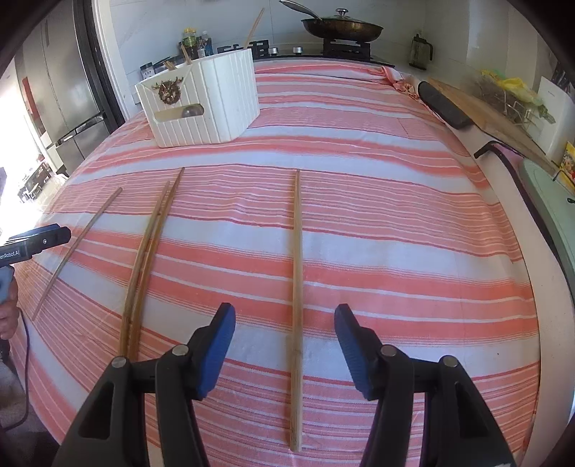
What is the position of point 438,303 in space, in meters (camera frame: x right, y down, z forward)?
(0.113, 0.040, 0.129)

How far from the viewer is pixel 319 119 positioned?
0.29 meters

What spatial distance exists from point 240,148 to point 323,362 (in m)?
0.25

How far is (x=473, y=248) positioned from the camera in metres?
0.15

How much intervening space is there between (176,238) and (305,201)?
0.12m

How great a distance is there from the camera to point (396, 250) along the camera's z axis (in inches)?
6.18

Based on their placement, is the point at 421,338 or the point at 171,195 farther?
the point at 171,195

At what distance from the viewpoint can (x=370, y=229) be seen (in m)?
0.17

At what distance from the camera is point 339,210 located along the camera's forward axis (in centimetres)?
18.5

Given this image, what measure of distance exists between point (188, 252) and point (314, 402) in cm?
14.5

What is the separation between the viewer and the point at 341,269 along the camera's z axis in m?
0.15

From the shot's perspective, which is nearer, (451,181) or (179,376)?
(179,376)

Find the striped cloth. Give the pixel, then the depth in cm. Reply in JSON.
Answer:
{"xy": [395, 216], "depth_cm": 17.6}

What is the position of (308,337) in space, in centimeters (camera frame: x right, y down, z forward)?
(1.5, 5.5, 12.8)

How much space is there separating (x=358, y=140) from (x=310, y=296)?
8.57 inches

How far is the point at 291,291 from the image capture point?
14.7 centimetres

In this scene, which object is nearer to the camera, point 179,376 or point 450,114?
point 179,376

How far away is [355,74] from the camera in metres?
0.45

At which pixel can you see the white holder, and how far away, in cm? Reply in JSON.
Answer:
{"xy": [212, 108], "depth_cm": 22.7}
